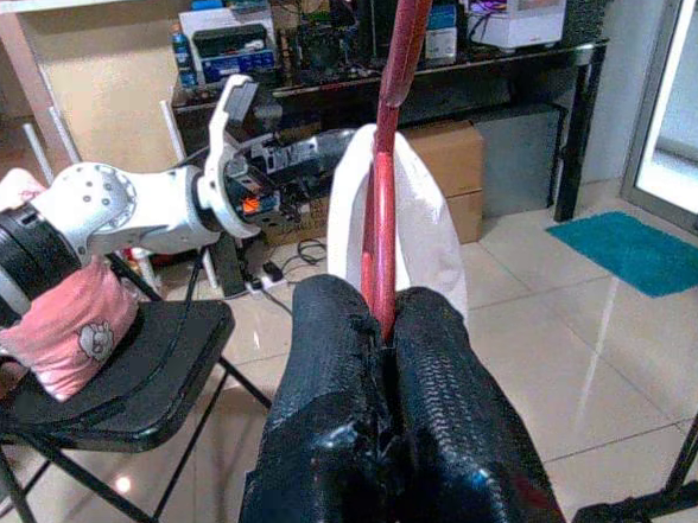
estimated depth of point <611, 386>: 1.172 metres
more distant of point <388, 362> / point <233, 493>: point <233, 493>
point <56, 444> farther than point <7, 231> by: 0.524 metres
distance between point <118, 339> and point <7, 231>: 0.677 metres
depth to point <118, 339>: 0.937 metres
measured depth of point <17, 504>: 0.953 metres
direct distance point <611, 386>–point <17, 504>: 1.336 metres
